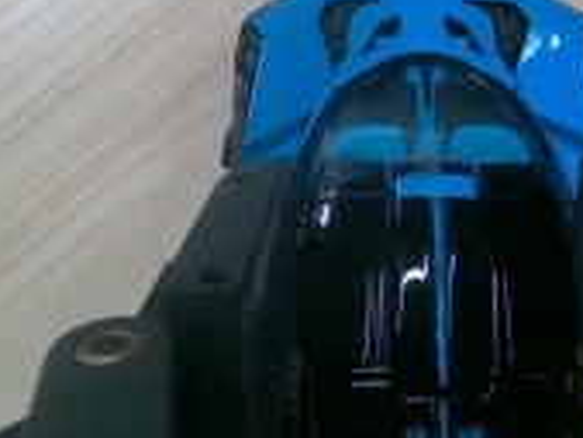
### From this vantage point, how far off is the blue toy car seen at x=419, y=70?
Around 4.6 inches

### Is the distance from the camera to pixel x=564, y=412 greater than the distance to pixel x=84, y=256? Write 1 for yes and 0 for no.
0

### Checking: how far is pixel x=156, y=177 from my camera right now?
Around 5.9 inches

